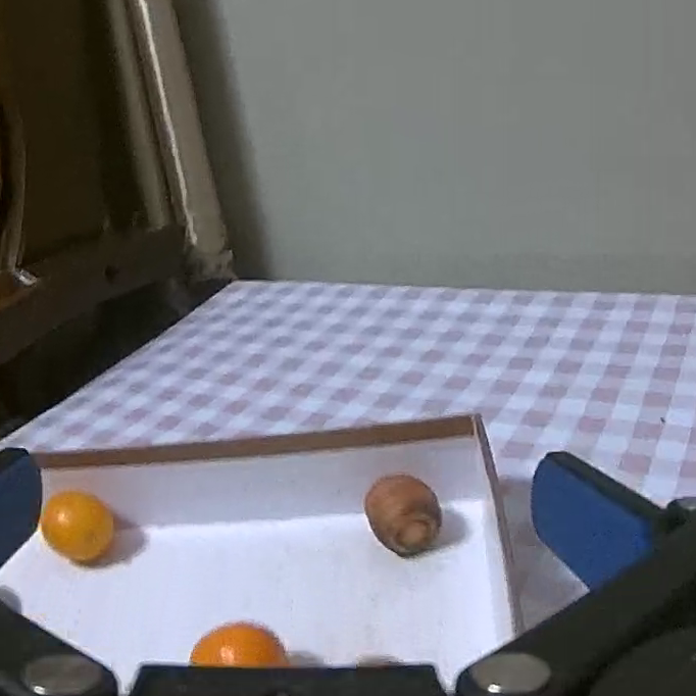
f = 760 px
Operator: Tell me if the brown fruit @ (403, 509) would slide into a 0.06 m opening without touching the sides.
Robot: Yes
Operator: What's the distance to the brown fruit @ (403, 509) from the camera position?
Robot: 0.285 m
